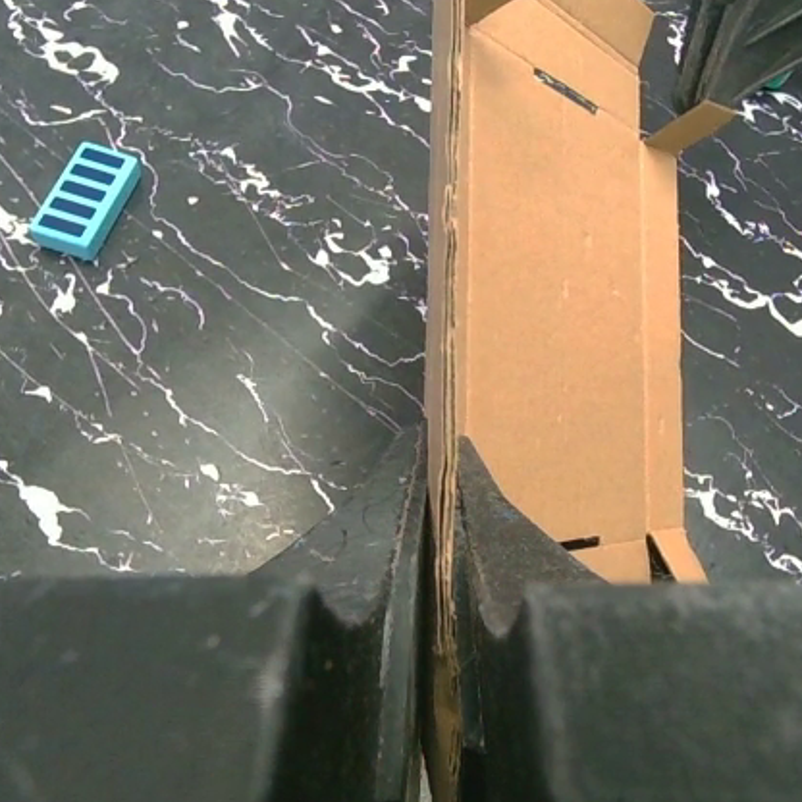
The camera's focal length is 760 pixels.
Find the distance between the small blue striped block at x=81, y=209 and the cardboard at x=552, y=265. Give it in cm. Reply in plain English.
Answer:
Close to 22.9cm.
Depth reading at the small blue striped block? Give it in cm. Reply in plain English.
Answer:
About 36.4cm from the camera.
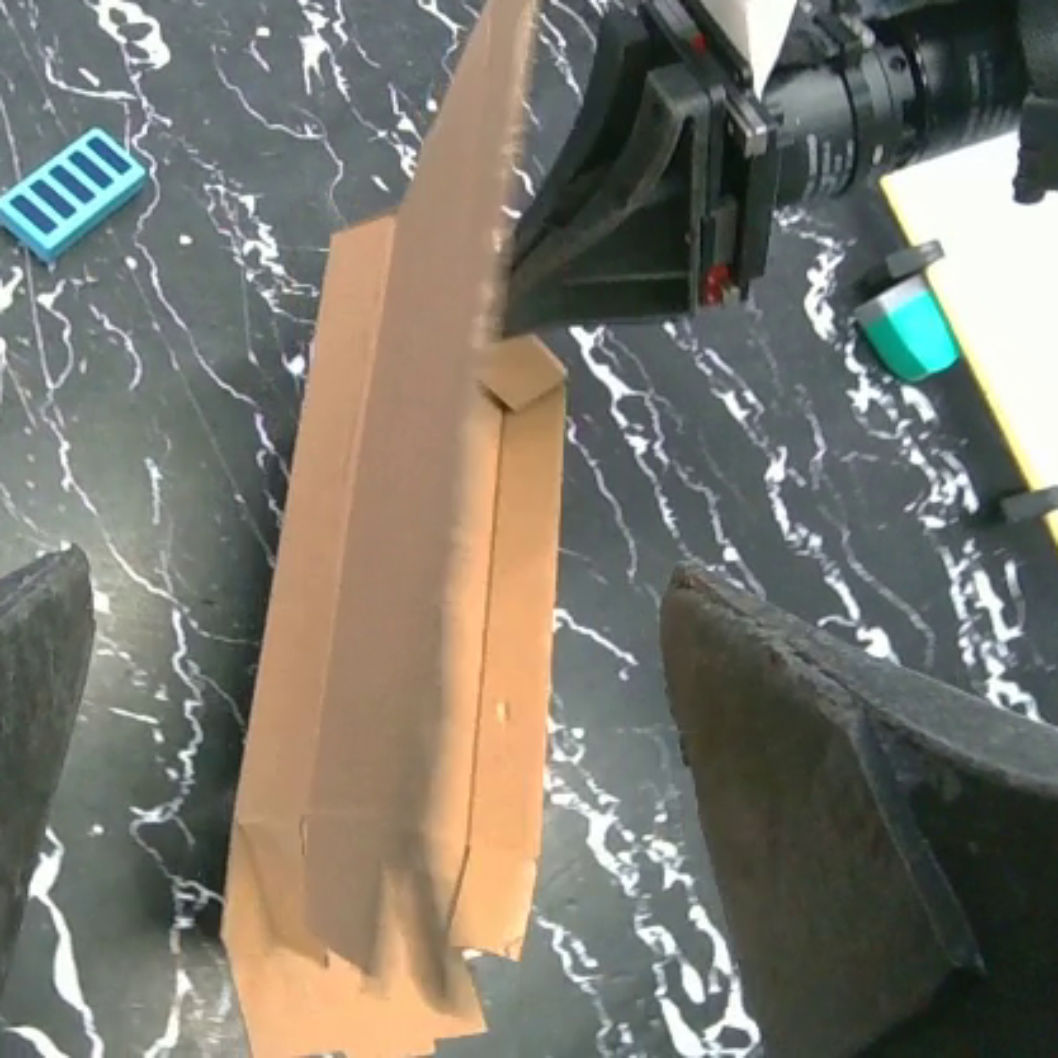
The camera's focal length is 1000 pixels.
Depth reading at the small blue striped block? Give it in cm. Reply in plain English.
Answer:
About 41.6cm from the camera.
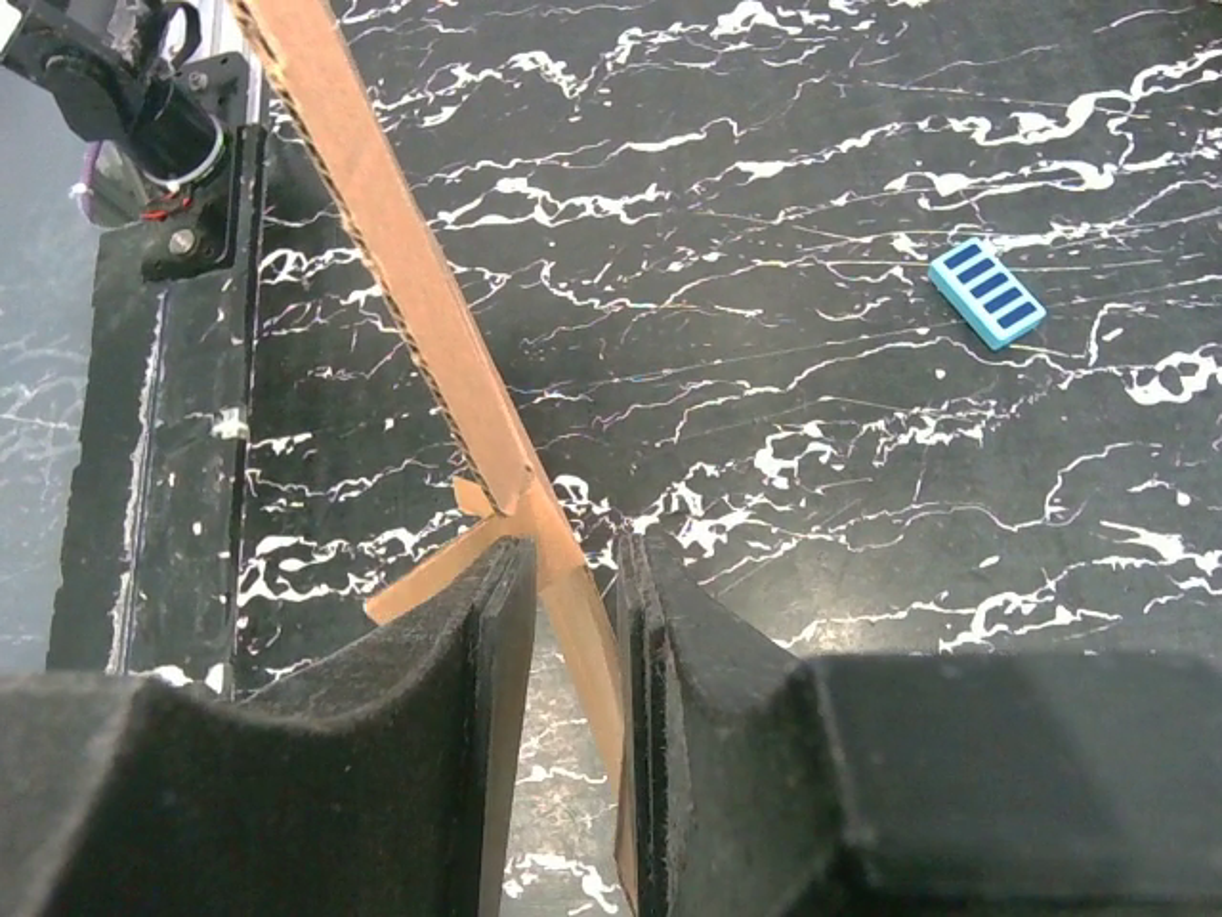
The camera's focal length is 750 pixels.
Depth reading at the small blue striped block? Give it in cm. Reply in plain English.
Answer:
About 39.0cm from the camera.
